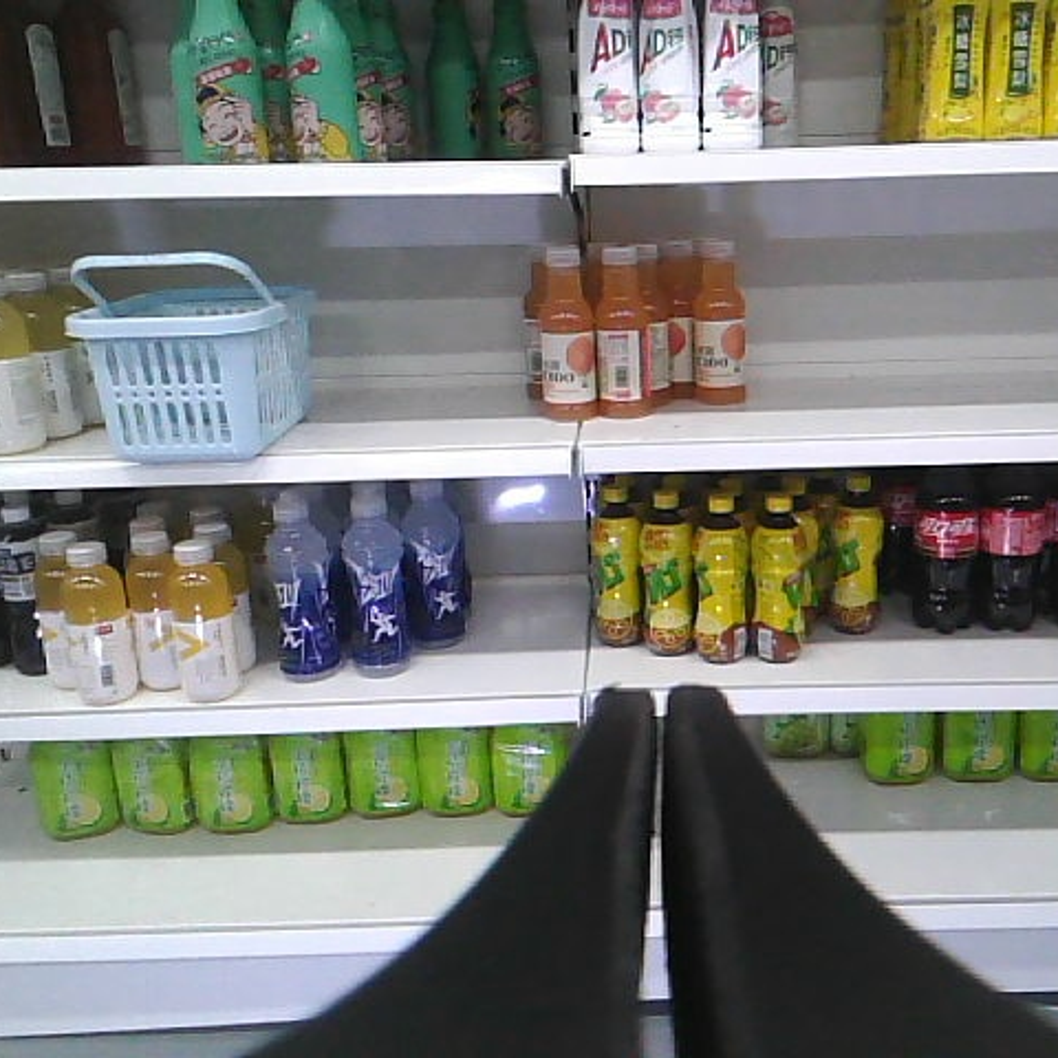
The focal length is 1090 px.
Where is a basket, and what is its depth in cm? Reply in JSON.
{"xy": [190, 360], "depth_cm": 109.0}
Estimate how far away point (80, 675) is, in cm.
123.3
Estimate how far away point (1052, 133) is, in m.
1.172
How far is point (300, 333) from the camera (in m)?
1.264
